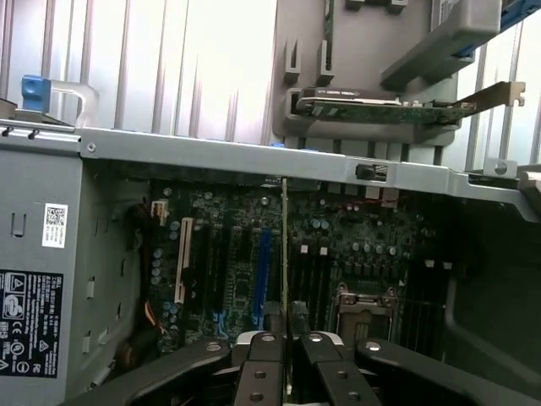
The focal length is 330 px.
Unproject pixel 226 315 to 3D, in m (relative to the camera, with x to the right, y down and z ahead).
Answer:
(-0.046, 0.115, 0.356)

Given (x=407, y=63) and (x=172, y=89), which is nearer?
(x=407, y=63)

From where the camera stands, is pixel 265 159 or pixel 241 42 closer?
pixel 265 159

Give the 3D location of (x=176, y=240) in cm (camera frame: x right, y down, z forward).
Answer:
(-9.6, 3.4, 34.4)

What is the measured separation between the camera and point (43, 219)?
0.644 feet

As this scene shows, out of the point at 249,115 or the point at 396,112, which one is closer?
the point at 396,112

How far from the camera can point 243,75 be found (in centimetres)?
35.8

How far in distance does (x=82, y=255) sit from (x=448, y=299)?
366 millimetres

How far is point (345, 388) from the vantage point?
0.077 m

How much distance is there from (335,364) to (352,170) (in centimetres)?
13.6

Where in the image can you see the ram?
(284,255)

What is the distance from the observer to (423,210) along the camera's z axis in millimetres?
367

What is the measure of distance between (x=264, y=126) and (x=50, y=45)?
23.7cm

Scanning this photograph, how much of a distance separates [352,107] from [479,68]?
0.664 feet

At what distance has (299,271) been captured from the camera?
357 millimetres

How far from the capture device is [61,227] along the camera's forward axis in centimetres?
19.8

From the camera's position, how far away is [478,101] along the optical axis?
290 mm

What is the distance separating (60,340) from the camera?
201mm
